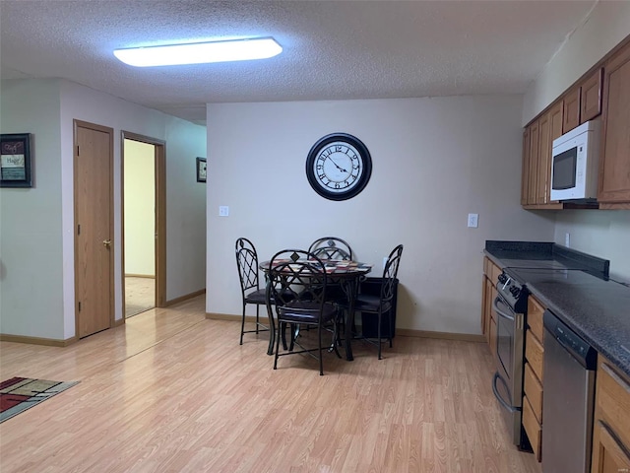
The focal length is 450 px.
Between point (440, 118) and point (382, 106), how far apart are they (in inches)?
22.0

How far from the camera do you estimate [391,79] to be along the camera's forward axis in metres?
3.64

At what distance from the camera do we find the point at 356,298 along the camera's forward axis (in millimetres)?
3836

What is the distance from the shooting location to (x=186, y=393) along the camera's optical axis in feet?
9.77

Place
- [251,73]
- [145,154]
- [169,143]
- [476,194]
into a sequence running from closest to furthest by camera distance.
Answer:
1. [251,73]
2. [476,194]
3. [169,143]
4. [145,154]

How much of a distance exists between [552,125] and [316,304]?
2.10m

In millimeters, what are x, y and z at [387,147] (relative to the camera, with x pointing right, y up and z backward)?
(698, 860, -4336)

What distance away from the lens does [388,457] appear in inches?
89.1

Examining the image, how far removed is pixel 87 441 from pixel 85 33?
7.71 feet

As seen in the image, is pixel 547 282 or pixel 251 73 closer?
pixel 547 282

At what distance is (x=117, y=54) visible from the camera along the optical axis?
304cm

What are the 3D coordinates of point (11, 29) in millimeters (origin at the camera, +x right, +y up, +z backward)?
(-1803, 1230, -2668)

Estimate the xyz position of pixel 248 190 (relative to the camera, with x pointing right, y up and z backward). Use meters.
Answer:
(-0.69, 0.48, -4.70)

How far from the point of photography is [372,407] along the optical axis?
2.82 metres

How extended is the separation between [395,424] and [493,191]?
8.13 feet

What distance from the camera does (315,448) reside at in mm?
2342

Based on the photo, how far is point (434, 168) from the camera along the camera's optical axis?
4262mm

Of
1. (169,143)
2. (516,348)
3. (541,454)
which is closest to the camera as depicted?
(541,454)

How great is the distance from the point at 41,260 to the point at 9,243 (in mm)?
379

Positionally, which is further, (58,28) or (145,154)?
(145,154)

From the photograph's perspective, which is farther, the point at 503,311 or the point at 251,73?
the point at 251,73

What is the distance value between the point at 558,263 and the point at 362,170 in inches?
75.0

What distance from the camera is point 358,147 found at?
14.3ft
